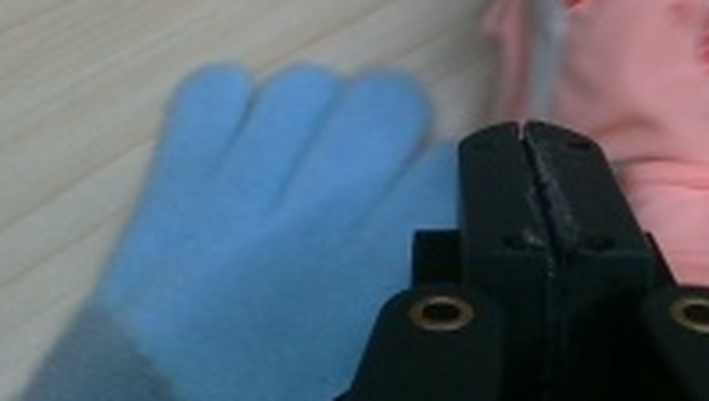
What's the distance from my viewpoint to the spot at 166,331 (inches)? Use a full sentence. Along the camera's viewing axis, the spot at 166,331 is 6 inches out.
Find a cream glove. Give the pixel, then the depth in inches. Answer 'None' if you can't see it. None
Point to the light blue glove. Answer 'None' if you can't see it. 252,230
